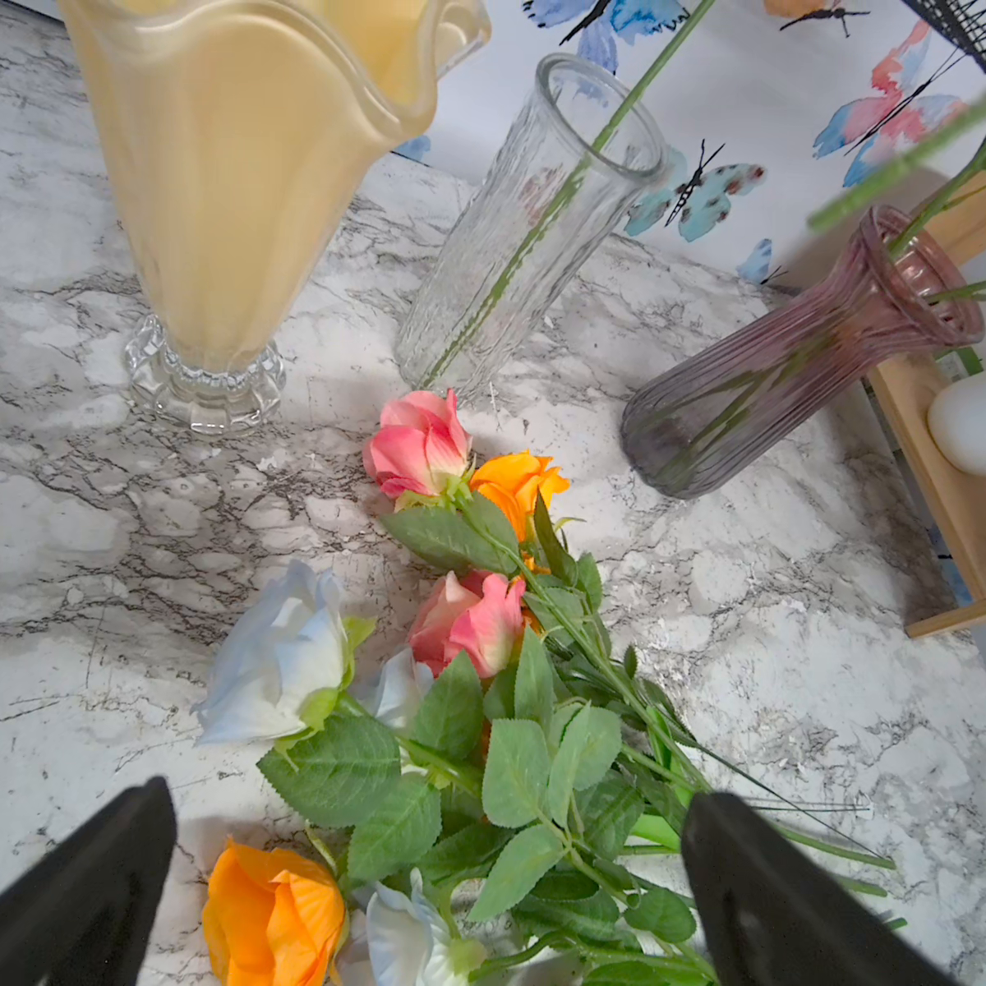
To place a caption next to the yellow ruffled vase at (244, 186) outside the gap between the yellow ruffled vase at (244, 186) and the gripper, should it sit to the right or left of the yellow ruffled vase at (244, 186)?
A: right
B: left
B
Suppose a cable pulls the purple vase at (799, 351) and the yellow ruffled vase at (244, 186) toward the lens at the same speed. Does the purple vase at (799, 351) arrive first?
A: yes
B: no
B
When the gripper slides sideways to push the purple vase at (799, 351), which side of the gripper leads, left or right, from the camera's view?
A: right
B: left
A
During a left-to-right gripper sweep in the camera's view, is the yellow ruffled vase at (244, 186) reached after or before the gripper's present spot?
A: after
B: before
B
